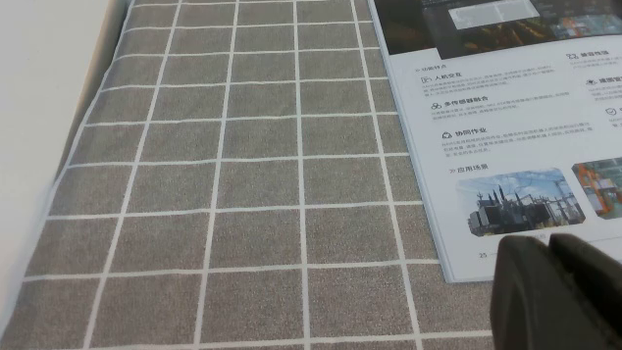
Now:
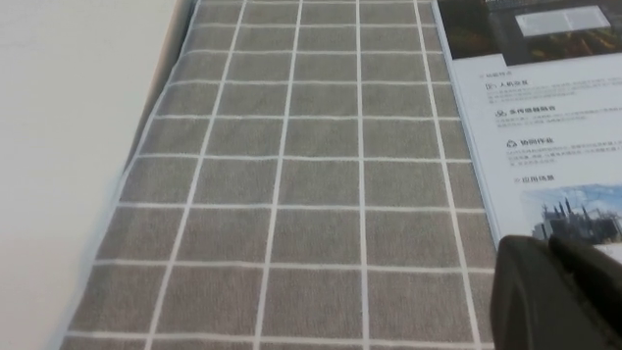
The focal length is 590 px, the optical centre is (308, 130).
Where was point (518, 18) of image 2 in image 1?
[451, 11]
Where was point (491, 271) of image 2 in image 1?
[429, 261]
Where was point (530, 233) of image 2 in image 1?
[466, 222]
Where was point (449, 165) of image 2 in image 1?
[388, 159]
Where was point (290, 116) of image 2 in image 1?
[228, 117]
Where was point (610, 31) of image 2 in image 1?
[539, 21]
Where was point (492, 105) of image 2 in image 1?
[427, 98]
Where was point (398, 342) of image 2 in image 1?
[339, 339]
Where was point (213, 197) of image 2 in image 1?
[148, 205]
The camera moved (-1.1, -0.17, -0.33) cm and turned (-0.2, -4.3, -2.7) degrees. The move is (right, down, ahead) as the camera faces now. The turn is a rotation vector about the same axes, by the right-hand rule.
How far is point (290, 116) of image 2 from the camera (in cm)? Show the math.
In image 1: (228, 117)
Lens distortion: small
Without the rotation = (228, 117) rotated by (0.2, 4.3, 2.7) degrees = (273, 112)
Parallax in x = 273 - 290 = -17 px
Pixels from centre = 273 - 308 = -35 px
Depth = (focal length * move right - pixels from centre * move ahead) / parallax = (590 * (-1.1) - (-35) * (-0.33)) / (-17) = (-649 - 11.55) / (-17) = -660.55 / (-17) = 38.9 cm
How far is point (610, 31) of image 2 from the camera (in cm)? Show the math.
In image 1: (539, 21)
Lens distortion: small
Without the rotation = (539, 21) rotated by (0.2, 4.3, 2.7) degrees = (597, 28)
Parallax in x = 597 - 610 = -13 px
Pixels from centre = 597 - 308 = 289 px
Depth = (focal length * move right - pixels from centre * move ahead) / parallax = (590 * (-1.1) - 289 * (-0.33)) / (-13) = (-649 - (-95.37)) / (-13) = -553.63 / (-13) = 42.6 cm
